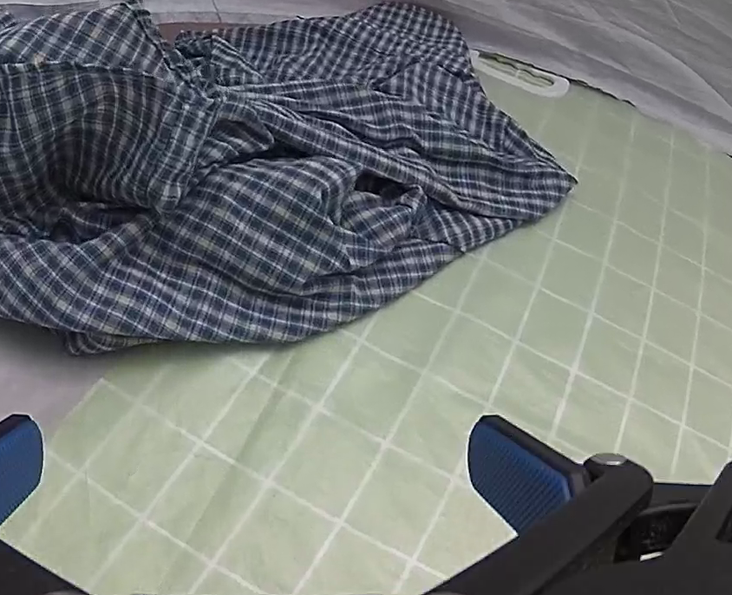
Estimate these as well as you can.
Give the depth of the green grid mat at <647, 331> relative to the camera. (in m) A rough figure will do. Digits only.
0.39
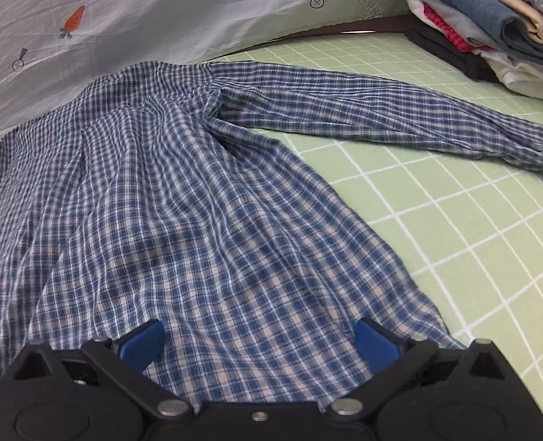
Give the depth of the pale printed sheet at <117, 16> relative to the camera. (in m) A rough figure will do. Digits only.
0.38
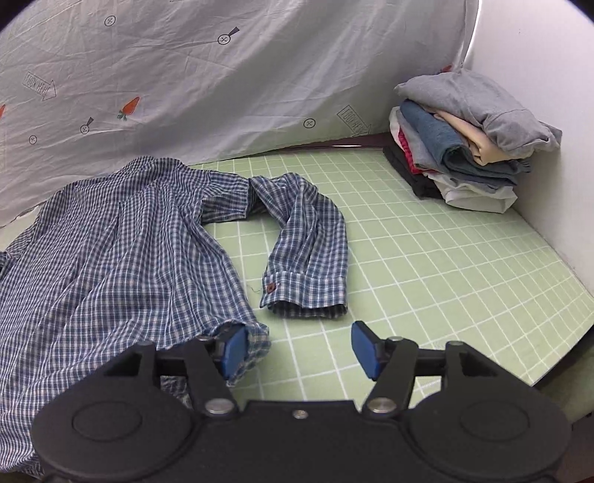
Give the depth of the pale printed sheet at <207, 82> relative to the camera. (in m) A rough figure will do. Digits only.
0.50
